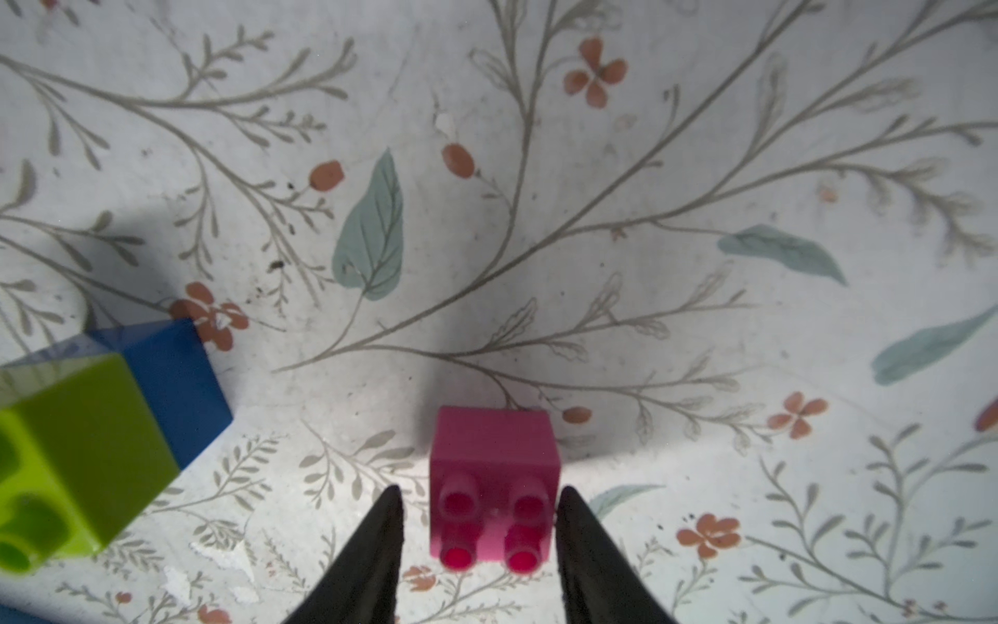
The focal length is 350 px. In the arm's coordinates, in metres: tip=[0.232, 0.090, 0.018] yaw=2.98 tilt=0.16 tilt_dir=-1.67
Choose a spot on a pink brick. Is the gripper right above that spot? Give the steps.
Pink brick: pixel (494, 459)
Going straight down, the gripper lands at: (486, 505)
Offset right in the picture ≈ 0.002 m
Offset up in the picture ≈ 0.020 m
Picture right, in the arm's axes = (cos(yaw), sin(yaw)) = (cos(2.98), sin(2.98)) = (-0.987, 0.161)
Picture up, in the arm's axes = (-sin(yaw), cos(yaw)) = (-0.161, -0.987)
Move = offset right × picture right + offset up × picture up = 0.002 × (-0.987, 0.161) + 0.020 × (-0.161, -0.987) = (-0.005, -0.019) m
New position = tip + move = (0.232, 0.090) + (-0.005, -0.019) = (0.227, 0.071) m
Distance to move = √((-0.005)² + (-0.019)²) = 0.01965 m
Lined up (within 0.02 m)? 0.01965 < 0.02, so yes
